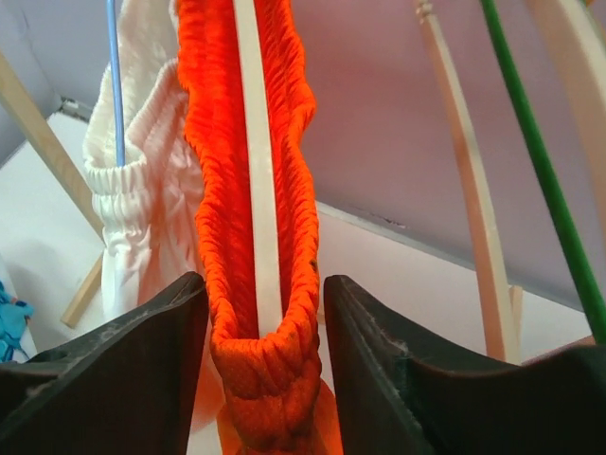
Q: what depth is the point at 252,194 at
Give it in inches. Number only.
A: 5.2
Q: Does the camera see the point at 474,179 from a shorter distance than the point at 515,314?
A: Yes.
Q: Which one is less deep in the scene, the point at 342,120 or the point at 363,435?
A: point at 363,435
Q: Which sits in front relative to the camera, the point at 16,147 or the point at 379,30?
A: point at 379,30
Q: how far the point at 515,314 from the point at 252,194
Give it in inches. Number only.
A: 23.1
